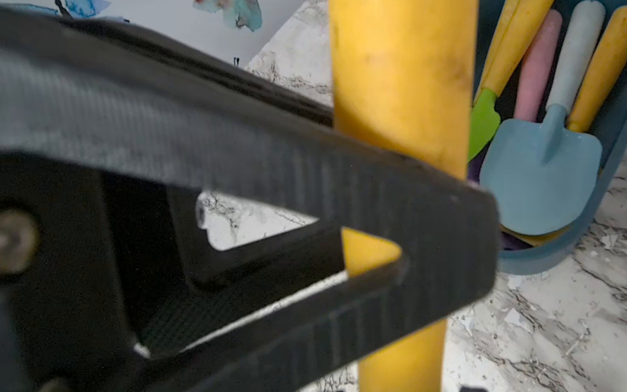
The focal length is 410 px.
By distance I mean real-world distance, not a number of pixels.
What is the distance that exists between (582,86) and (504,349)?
0.19m

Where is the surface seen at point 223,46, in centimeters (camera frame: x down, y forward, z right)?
(-19.7, 60.6, -11.9)

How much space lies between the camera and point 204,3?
1.854 feet

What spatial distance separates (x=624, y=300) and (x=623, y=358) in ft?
0.11

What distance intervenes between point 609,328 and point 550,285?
4.0 cm

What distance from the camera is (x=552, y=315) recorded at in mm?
242

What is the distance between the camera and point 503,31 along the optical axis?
306 millimetres

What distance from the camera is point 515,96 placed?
11.77 inches

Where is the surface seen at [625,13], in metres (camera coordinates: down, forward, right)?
(-0.129, 0.265, 0.235)

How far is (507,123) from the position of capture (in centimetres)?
27.3

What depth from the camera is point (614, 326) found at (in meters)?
0.22

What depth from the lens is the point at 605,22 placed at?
29.1 cm

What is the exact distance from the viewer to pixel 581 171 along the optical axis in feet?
0.78

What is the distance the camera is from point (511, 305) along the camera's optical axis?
0.844 feet

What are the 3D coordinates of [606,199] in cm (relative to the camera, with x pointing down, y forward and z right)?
(0.2, 25.0, 20.4)
